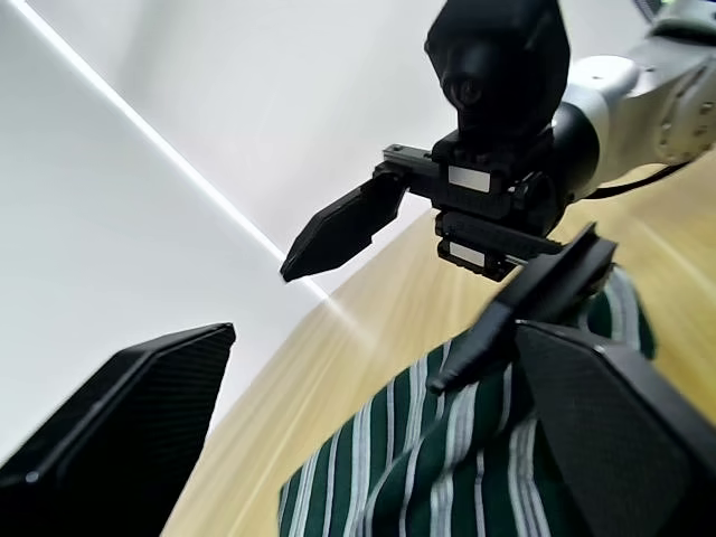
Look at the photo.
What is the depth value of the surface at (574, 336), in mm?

75 millimeters

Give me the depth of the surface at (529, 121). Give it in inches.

5.7 inches

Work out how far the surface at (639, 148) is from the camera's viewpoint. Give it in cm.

18.4 centimeters

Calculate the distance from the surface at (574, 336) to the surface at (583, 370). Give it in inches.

0.3 inches

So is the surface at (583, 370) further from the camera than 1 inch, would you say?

Yep

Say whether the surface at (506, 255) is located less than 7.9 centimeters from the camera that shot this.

Nope

